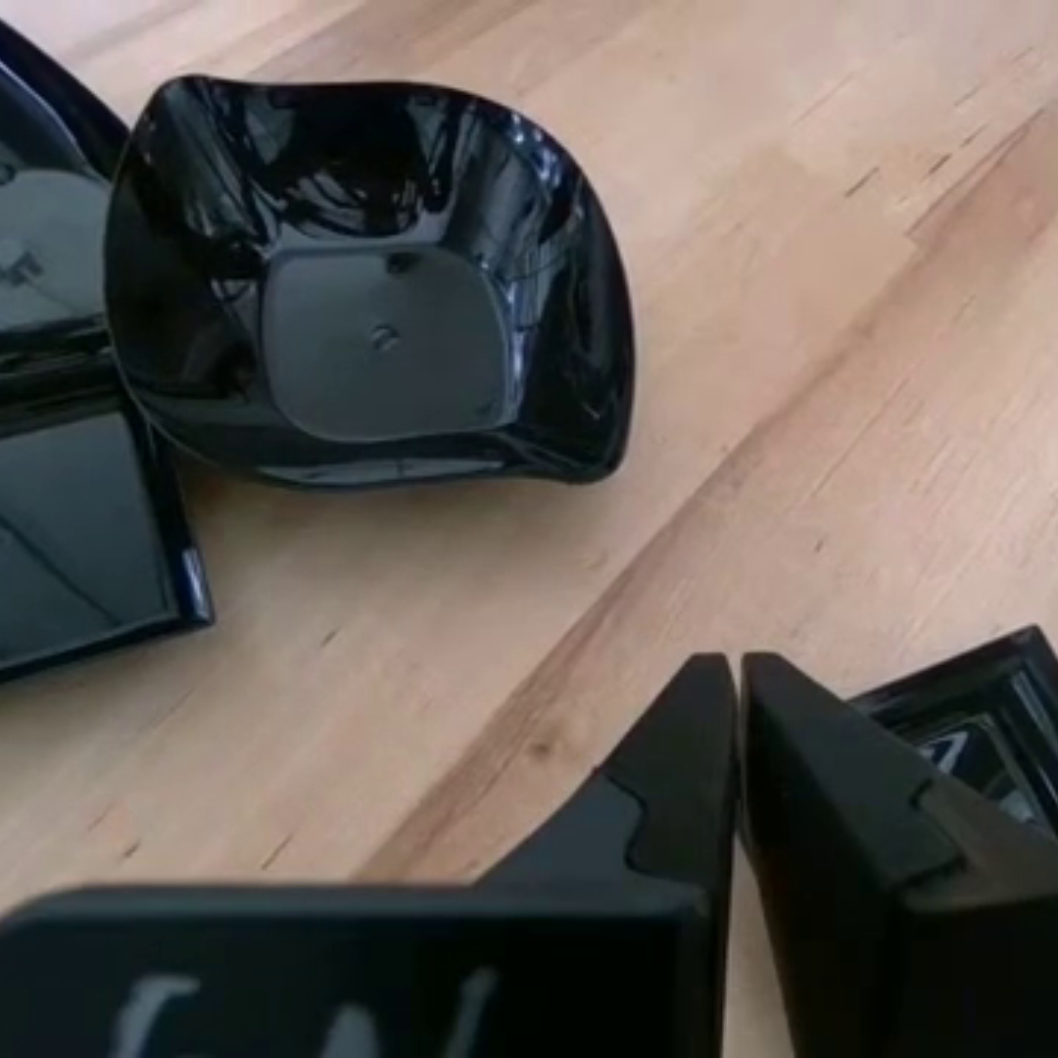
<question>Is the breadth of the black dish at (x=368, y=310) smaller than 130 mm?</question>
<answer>yep</answer>
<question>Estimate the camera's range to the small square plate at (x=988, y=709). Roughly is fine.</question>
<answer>approximately 160 mm</answer>
